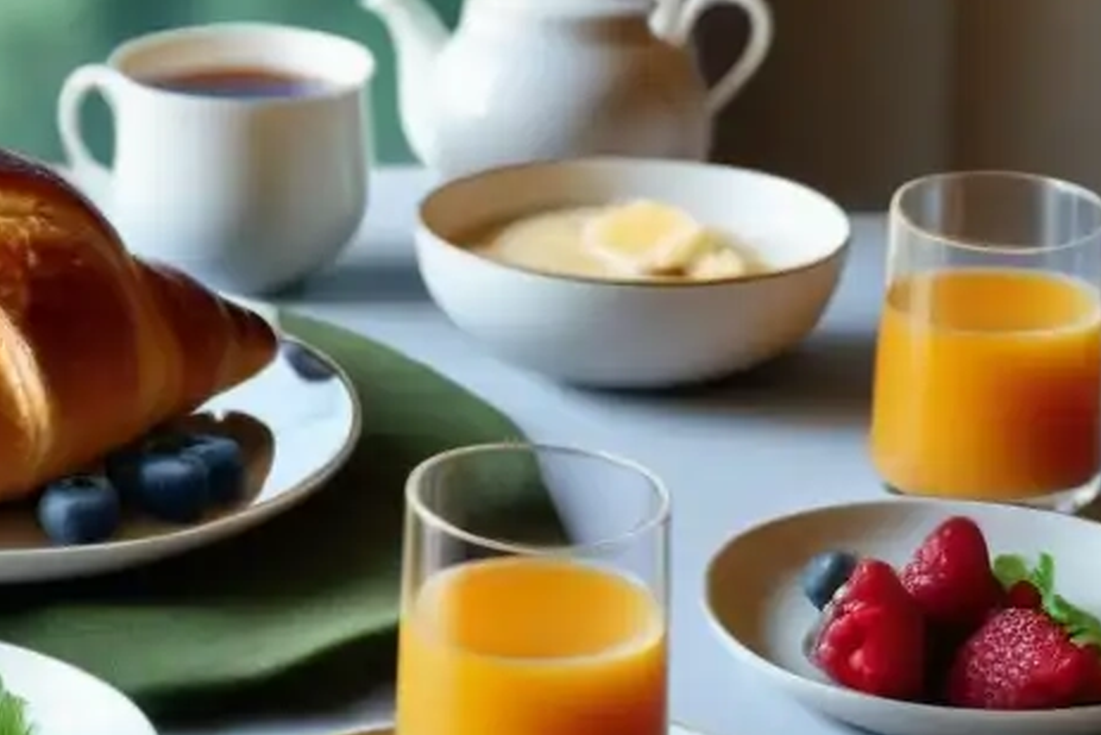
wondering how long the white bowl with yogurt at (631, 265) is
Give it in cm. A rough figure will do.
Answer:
about 14 cm
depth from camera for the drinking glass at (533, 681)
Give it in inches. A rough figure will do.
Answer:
about 50 in
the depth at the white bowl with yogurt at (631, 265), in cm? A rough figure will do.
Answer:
about 165 cm
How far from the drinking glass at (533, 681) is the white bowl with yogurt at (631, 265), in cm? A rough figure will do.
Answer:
about 42 cm
